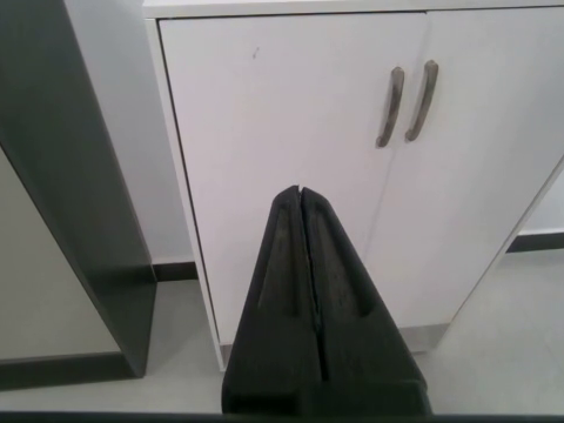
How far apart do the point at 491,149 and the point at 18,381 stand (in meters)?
1.000

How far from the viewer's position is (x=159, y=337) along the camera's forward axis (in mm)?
913

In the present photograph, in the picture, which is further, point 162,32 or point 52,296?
point 52,296

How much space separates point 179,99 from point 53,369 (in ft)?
2.303

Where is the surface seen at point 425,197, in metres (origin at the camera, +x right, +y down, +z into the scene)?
(0.200, -0.019, 0.544)

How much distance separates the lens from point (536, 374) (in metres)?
0.905

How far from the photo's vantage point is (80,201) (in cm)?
58.3

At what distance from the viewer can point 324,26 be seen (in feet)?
1.192

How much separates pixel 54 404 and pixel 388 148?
845 millimetres

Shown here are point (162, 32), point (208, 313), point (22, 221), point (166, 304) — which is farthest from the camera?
point (166, 304)

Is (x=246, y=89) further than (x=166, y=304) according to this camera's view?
No

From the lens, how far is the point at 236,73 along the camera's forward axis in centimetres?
38.3

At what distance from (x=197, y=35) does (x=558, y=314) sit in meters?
1.110

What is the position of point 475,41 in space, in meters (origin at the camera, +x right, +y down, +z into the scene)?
(0.194, -0.171, 0.393)

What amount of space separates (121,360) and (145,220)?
0.307 metres

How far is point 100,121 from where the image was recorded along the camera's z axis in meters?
0.689

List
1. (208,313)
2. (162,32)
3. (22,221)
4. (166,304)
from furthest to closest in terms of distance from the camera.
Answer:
(166,304) → (208,313) → (22,221) → (162,32)

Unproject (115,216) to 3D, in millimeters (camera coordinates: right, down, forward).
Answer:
(-326, 10, 740)

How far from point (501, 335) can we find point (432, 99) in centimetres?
77.8

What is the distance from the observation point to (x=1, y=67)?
400mm

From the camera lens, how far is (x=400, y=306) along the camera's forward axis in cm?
75.6

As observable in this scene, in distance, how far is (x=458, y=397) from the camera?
0.861 meters

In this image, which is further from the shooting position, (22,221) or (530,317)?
(530,317)
